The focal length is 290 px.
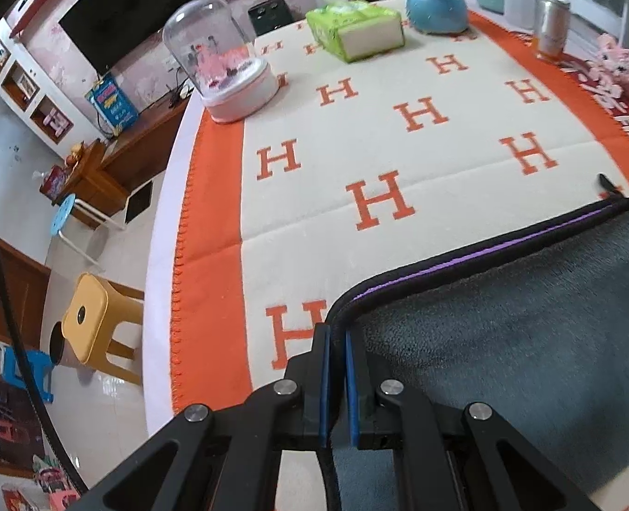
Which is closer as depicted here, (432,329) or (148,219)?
(432,329)

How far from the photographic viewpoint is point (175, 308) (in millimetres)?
233

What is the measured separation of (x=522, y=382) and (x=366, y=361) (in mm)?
107

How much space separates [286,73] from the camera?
1.185 feet

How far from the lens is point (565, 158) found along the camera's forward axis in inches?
6.80

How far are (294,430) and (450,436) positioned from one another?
0.043 meters

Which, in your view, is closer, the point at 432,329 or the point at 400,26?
the point at 432,329

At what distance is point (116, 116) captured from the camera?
59.40 inches

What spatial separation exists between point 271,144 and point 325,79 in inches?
5.01

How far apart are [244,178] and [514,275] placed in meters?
0.248

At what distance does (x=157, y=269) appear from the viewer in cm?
26.2

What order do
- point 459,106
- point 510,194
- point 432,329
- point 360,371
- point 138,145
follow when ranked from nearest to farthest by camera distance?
point 360,371 → point 432,329 → point 510,194 → point 459,106 → point 138,145

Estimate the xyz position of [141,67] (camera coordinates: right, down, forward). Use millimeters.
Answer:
(-1192, -1269, 1356)

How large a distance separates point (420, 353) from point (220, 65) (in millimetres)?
377

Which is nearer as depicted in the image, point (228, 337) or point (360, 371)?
point (360, 371)

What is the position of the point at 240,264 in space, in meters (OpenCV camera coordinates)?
(-0.061, 0.007, 0.229)

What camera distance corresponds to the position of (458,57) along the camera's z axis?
0.273 meters

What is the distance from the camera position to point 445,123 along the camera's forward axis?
0.228 metres

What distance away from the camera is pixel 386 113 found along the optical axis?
0.256 metres

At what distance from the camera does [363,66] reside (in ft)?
1.022

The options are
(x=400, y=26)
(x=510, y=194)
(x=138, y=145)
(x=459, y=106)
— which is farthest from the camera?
(x=138, y=145)

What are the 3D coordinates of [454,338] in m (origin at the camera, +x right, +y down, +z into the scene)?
(0.078, 0.047, 0.142)

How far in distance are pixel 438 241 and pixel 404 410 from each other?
14.2 cm
